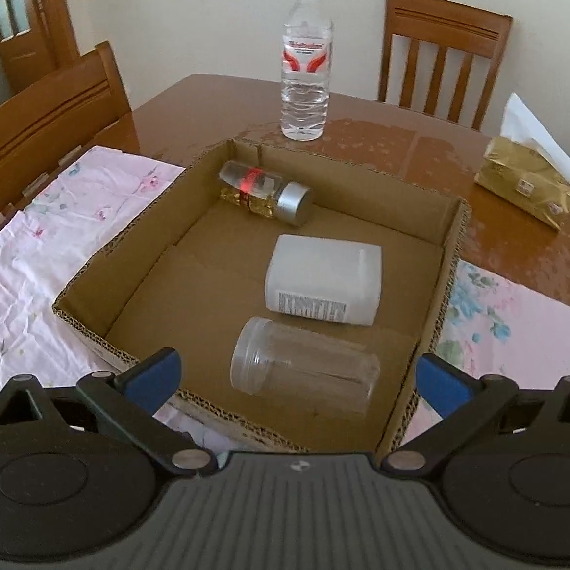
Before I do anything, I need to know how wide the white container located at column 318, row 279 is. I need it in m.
Maybe 0.085 meters.

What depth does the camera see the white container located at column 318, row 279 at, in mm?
I'd say 267 millimeters.

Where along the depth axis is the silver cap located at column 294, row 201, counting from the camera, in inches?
Looks like 13.0 inches.

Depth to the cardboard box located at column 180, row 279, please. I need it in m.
Somewhere near 0.319 meters.

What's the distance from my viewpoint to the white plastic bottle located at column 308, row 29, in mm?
It's roughly 364 millimeters from the lens.

